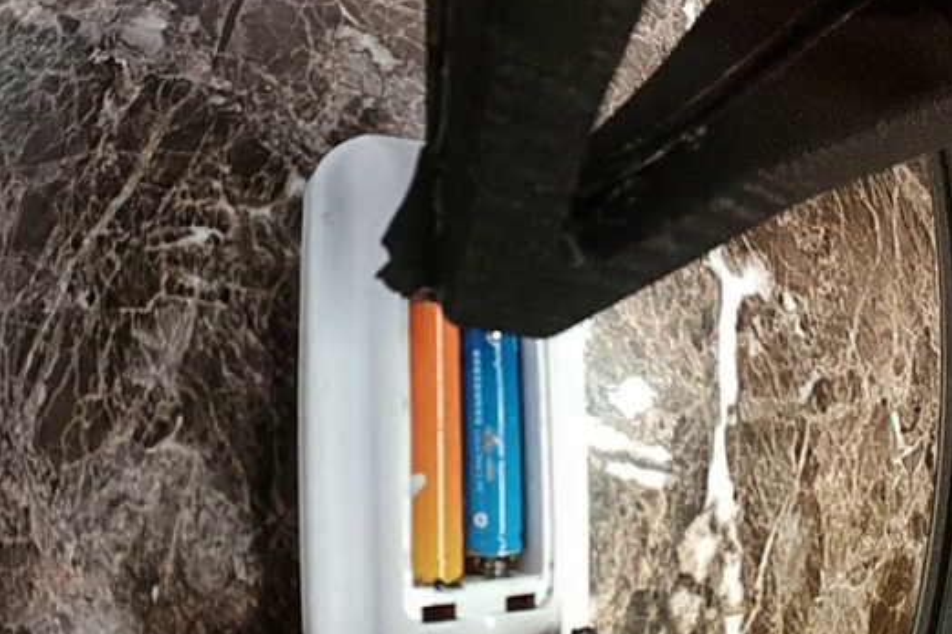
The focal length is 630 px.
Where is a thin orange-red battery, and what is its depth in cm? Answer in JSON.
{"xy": [439, 501], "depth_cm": 8.9}
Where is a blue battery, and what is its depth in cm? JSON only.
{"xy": [496, 475], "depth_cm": 9.1}
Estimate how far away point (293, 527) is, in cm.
10.4
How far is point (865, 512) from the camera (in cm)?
13.5
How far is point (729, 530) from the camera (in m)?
0.124
